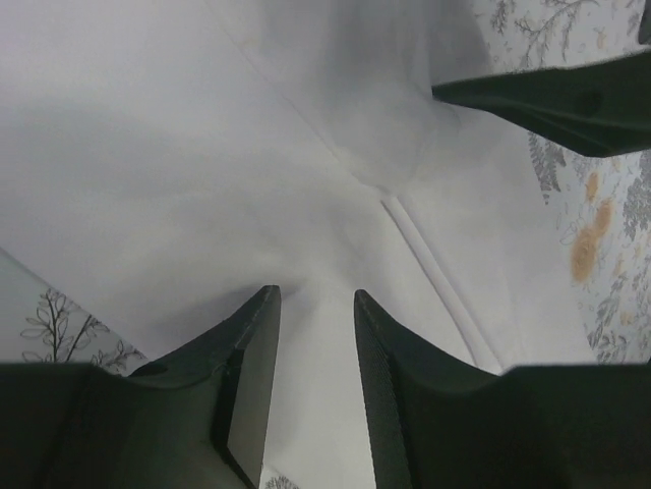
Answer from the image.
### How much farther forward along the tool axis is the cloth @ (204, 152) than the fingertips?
1.4 inches

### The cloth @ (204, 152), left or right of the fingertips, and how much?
Left 1.5 inches

